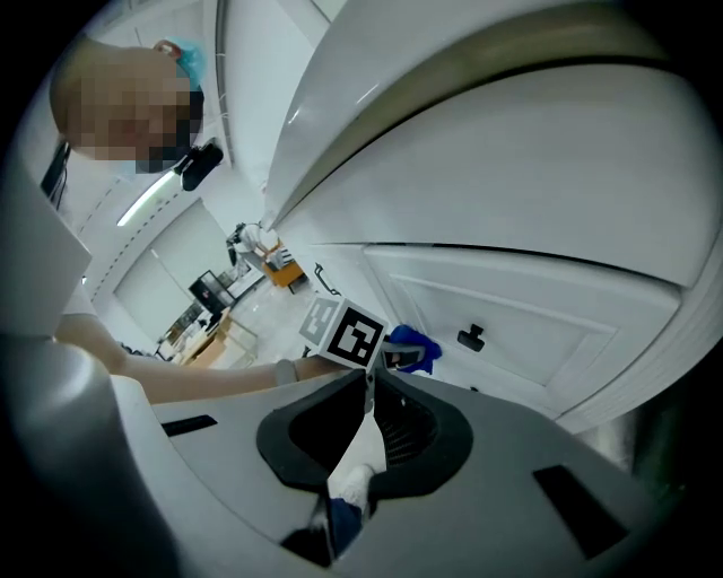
Operator: depth of pixel [479, 332]
Measure in inches.
Robot: About 7 inches from the camera.
Operator: Please tell me whether pixel [410, 236] or pixel [478, 292] is farther from the camera.
Robot: I think pixel [410, 236].
Operator: I'm wondering how far pixel [235, 273] is from pixel [478, 292]. Measure in inches.
Robot: roughly 189 inches
Operator: depth of pixel [517, 280]
Measure in inches.
Robot: The camera is 4 inches from pixel [517, 280].
Operator: Kindly provide the distance between pixel [517, 280] and pixel [410, 236]. Measure in inches.
Robot: It's about 4 inches.
Operator: Which object has the greater depth, pixel [235, 273] or pixel [302, 250]?
Robot: Pixel [235, 273] is further away.
Operator: From the camera, how far is pixel [316, 152]? Measure in inches.
Robot: Estimated at 4 inches.
Operator: distance from pixel [302, 250] to pixel [316, 152]? Measure in inches.
Robot: Close to 18 inches.
